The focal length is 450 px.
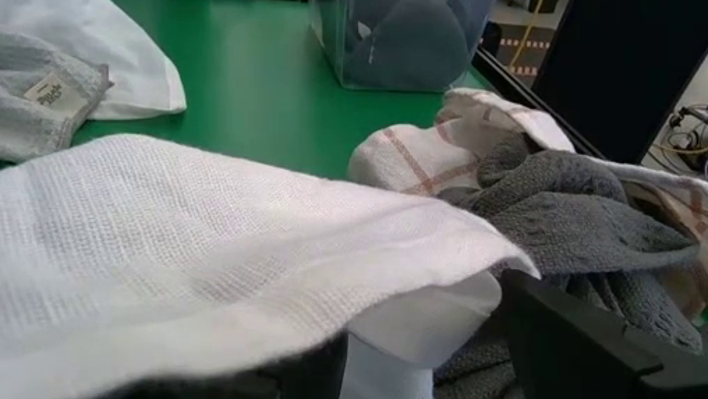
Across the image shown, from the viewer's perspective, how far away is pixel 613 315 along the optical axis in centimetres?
7.5

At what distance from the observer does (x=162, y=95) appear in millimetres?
405

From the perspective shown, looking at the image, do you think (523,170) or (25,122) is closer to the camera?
(523,170)

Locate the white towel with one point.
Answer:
[184,246]

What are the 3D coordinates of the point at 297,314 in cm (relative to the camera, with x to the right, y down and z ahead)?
(-0.8, 1.7, 6.8)

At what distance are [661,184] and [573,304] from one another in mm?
178

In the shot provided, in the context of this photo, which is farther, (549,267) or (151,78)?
(151,78)

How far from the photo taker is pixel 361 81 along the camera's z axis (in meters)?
0.494

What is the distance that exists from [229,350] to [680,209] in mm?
231

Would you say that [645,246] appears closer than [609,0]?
Yes

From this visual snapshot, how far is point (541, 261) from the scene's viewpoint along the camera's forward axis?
0.557 ft

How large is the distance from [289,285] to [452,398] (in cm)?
12.6

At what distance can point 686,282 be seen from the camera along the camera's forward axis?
0.678 ft

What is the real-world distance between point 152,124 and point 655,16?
2.236 metres

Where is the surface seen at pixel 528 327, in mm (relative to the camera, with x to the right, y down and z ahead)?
(34, 25, 86)

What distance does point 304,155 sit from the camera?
382 millimetres

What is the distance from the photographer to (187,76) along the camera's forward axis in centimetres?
46.5

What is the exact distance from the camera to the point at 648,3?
1907 millimetres
